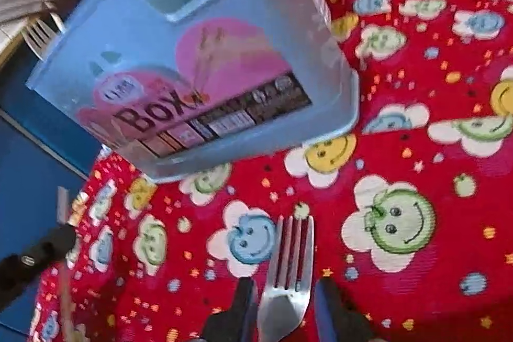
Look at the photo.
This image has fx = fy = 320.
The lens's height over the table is 11.5 centimeters.
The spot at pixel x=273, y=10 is 6.8 centimeters above the table.
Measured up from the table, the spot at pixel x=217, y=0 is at 8.6 centimeters.
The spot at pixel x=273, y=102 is 2.4 centimeters above the table.
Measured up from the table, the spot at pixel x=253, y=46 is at 5.8 centimeters.
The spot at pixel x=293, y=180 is 0.0 centimeters above the table.
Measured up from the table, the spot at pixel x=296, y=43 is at 4.8 centimeters.
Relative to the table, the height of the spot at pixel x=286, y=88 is 2.9 centimeters.
